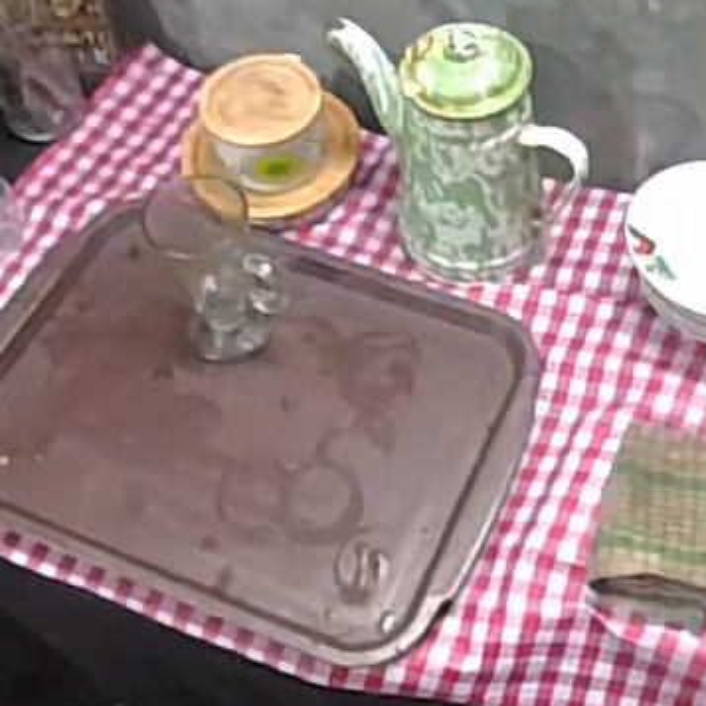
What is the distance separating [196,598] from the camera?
0.822 meters

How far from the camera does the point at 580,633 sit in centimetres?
77.0

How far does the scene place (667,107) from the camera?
0.867m

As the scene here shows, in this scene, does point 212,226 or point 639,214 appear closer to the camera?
point 639,214

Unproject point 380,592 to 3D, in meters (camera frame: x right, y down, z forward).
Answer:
(0.023, 0.171, 0.808)

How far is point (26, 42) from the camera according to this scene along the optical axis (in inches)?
41.58

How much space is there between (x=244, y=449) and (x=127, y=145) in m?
0.372

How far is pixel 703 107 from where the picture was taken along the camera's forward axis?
0.833 metres

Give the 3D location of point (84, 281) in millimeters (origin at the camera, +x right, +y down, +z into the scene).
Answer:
(-229, -64, 990)

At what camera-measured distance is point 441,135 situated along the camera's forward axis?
82.0 centimetres

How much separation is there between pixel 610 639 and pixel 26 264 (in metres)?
0.603

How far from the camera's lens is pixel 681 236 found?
819 millimetres

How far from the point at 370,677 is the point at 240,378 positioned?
26.8 cm

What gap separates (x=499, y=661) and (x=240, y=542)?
0.685 ft

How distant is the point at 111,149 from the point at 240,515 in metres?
0.422

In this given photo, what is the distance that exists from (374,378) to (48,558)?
275 mm

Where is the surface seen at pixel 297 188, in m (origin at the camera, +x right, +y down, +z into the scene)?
(-0.047, -0.148, 0.989)

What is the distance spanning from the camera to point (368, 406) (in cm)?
88.6

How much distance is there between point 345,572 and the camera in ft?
2.688
